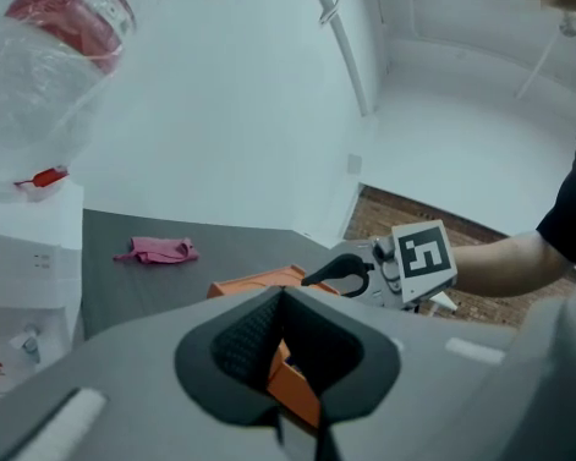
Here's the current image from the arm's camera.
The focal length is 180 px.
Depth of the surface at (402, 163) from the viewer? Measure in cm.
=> 149.8 cm
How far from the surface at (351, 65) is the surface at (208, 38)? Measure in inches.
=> 42.5 in
